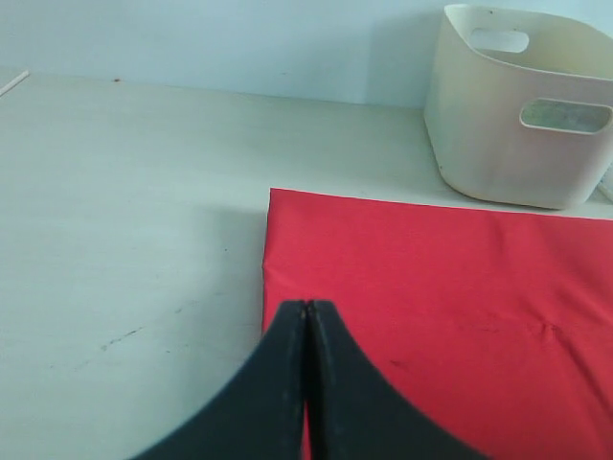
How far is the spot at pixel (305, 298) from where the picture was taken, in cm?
33.9 centimeters
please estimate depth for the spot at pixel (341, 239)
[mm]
391 millimeters
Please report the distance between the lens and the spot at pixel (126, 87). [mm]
630 millimeters
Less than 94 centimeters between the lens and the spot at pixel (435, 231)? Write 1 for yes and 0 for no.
1
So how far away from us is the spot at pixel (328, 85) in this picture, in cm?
64.1 centimeters
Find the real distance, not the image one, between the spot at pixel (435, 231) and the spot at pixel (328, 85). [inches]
12.1 inches
